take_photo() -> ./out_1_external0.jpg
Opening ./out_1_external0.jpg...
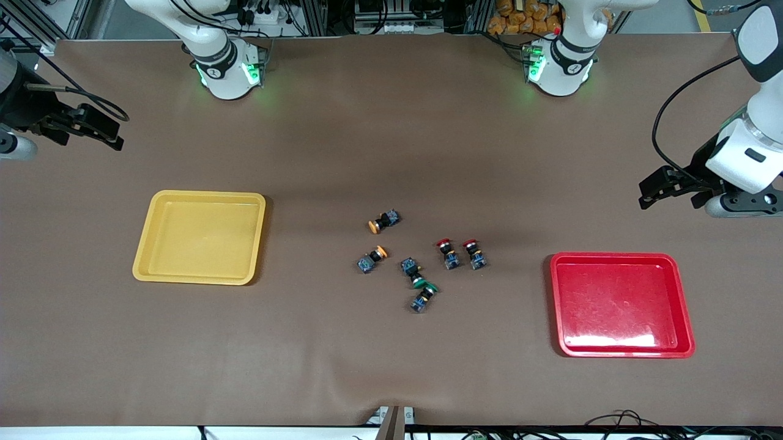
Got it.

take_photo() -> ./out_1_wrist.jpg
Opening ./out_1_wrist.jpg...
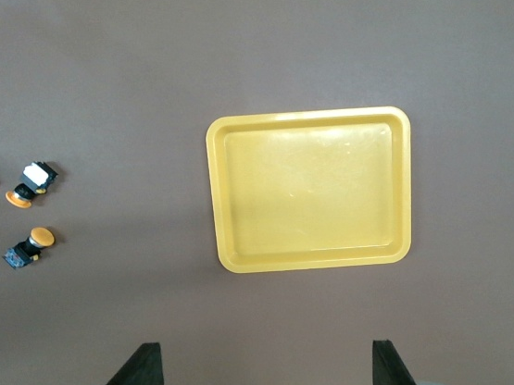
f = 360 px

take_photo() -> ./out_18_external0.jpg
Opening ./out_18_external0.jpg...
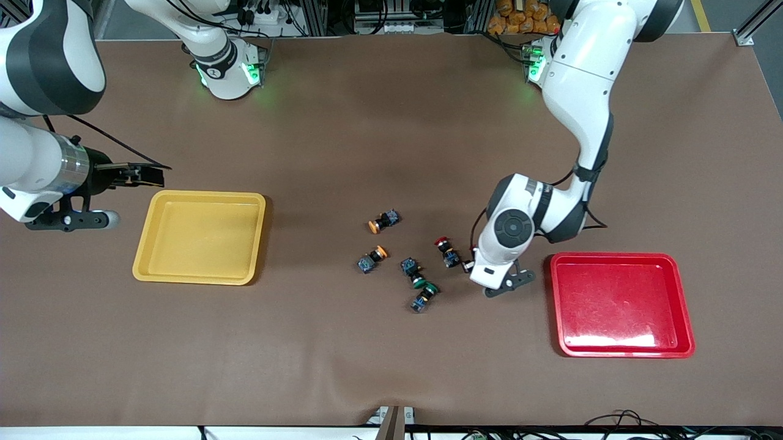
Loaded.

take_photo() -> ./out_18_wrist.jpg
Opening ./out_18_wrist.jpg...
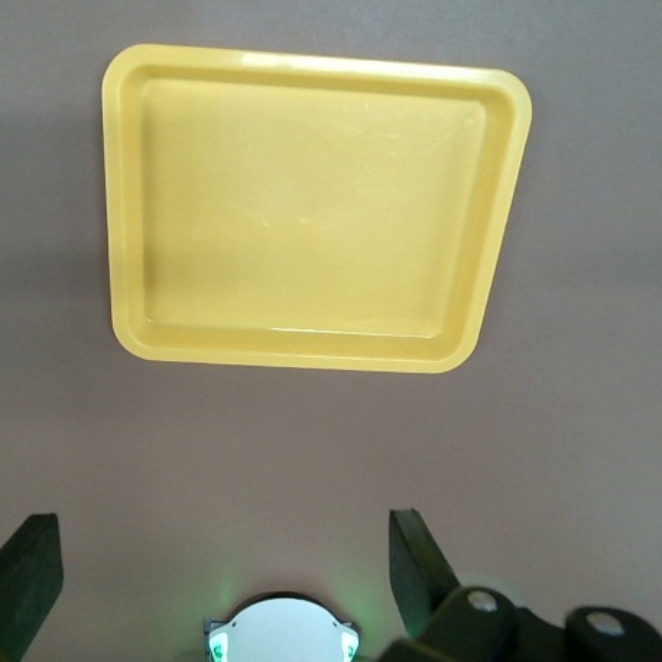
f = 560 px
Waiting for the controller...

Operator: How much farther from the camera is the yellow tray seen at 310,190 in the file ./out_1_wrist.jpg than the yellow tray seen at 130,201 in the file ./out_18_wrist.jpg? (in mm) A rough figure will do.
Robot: 155 mm
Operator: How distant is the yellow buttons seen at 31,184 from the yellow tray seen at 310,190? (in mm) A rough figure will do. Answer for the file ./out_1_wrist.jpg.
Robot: Around 468 mm
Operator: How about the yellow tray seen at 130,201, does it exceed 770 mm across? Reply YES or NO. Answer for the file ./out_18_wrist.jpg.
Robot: NO
